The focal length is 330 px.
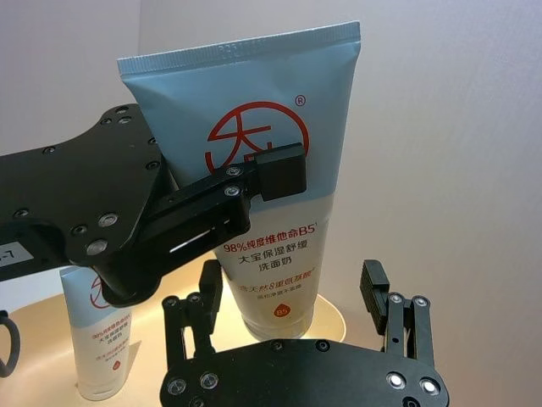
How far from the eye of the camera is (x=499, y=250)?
31.8cm

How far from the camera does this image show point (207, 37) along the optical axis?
0.545 metres

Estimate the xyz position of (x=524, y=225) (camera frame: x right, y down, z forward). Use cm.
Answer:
(23.1, 2.0, 30.1)

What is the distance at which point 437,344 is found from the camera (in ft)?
1.223

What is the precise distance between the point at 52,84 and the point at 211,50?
0.672m

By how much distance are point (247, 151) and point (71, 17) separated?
26.32 inches

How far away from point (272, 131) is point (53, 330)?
403 millimetres

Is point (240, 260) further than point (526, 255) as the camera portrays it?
No

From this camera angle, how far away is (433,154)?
0.343m

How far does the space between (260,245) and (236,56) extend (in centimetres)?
8.7

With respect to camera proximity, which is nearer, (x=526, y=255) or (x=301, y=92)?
(x=301, y=92)

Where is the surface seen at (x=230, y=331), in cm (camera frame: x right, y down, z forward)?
(-6.0, 18.4, 48.0)

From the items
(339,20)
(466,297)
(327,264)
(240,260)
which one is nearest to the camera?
(240,260)

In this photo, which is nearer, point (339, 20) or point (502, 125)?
point (502, 125)

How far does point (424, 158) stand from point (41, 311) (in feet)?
1.486

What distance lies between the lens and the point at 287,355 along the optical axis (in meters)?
0.116

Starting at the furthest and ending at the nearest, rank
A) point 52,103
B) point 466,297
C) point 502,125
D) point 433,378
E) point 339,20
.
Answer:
point 52,103, point 339,20, point 466,297, point 502,125, point 433,378

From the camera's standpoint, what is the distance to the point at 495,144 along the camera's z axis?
30.6cm

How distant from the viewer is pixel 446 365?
0.369 m

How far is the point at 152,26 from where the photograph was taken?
64.6 centimetres

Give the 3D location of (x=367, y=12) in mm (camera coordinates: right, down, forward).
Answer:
(104, -210, 362)

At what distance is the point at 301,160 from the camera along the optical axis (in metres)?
0.123

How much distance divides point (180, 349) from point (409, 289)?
324 mm
